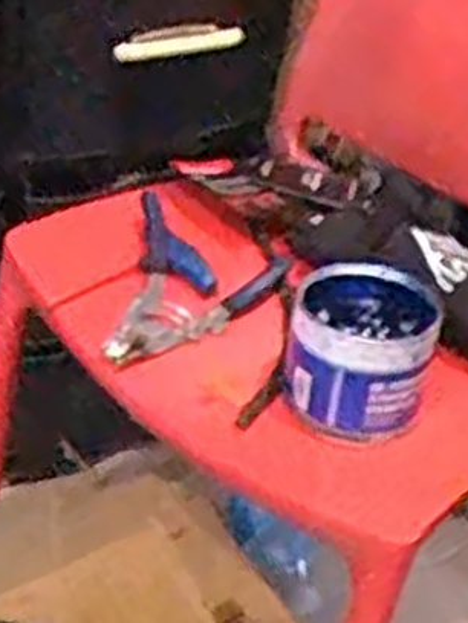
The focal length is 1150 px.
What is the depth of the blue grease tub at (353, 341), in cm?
83.1
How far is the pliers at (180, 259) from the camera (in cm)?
92.4
